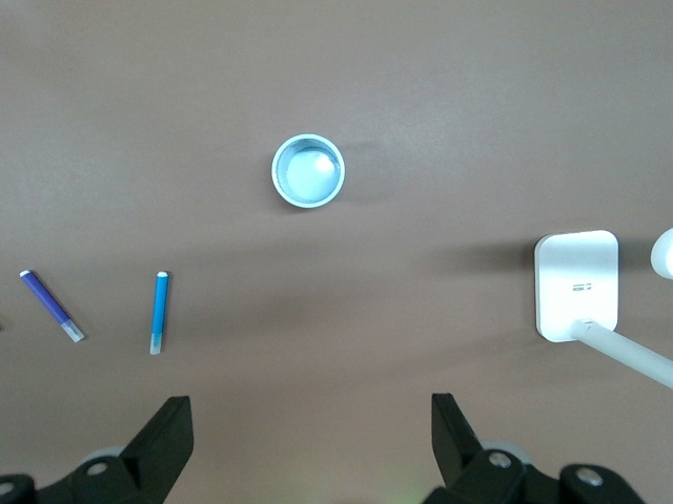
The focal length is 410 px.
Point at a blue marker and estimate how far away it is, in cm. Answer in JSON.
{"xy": [28, 277], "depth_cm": 61.0}
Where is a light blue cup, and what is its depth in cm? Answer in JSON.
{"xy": [307, 167], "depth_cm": 59.0}
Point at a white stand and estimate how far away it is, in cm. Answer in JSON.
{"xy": [575, 263], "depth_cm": 59.9}
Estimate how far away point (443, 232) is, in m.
0.610
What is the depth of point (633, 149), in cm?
58.8
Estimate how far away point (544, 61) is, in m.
0.568
